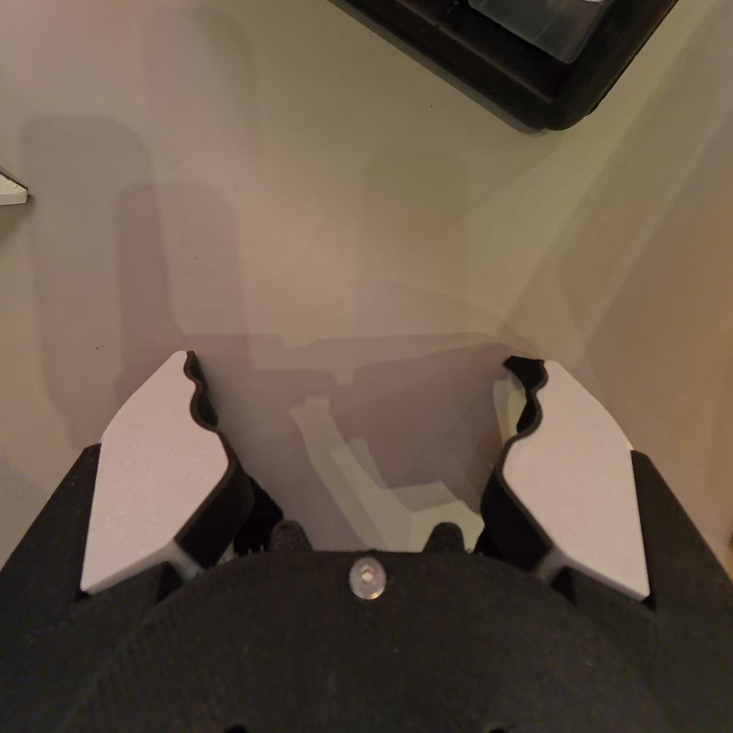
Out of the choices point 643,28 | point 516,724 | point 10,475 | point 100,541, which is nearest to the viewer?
point 516,724

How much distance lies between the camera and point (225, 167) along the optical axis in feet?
0.469

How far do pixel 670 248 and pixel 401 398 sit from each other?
0.142 metres

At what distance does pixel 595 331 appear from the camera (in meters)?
0.136

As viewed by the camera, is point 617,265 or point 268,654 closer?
point 268,654

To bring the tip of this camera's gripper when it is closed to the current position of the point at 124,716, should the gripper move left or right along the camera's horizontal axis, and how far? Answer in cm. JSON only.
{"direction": "left", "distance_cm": 2.9}

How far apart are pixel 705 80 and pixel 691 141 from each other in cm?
3.5

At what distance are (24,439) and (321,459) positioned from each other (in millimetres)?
123

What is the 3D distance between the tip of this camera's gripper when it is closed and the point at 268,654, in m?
0.114

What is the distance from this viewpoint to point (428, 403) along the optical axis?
13.2 cm

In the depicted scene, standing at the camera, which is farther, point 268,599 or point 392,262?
point 392,262

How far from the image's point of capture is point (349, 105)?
0.148 m

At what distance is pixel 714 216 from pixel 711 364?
0.070m

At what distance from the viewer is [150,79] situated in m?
0.147

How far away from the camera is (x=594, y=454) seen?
0.076 metres

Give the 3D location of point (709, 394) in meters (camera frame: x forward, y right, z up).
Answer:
(0.133, 0.148, -0.012)

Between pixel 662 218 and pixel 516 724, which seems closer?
pixel 516 724

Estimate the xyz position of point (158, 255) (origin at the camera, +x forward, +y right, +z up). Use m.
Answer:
(0.138, -0.093, 0.049)

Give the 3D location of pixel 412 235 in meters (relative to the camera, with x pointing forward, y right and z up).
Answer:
(0.141, 0.021, 0.060)

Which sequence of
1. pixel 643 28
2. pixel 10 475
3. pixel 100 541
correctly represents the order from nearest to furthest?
pixel 100 541 < pixel 643 28 < pixel 10 475

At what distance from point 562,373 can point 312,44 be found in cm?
19.2

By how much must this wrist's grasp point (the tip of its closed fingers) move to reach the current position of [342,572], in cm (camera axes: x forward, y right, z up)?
(-9.4, -0.4, -4.4)

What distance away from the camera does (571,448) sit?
77 mm

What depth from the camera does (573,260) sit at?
0.140 meters

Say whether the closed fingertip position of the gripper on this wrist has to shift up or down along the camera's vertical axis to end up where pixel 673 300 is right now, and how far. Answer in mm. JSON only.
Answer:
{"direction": "up", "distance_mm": 19}

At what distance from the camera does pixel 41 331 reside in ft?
0.434

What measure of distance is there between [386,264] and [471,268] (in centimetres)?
3.9
